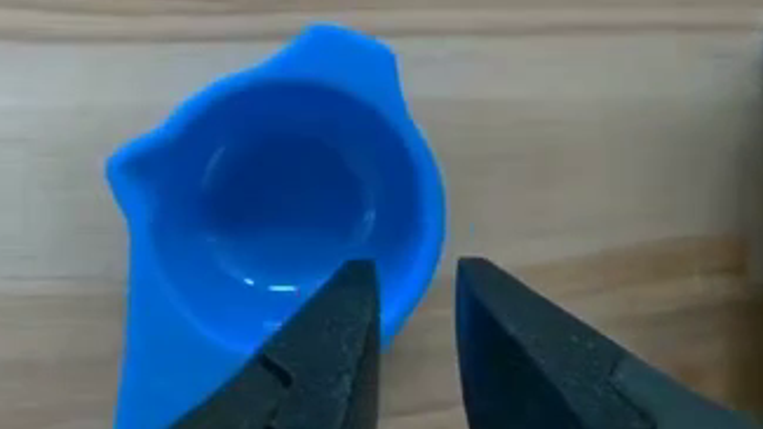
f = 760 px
* **required lateral move for the blue cup seen at (280, 233):** Left.
* **the blue cup seen at (280, 233) forward separation from the fingertips along the gripper's pointing direction:** 3cm.
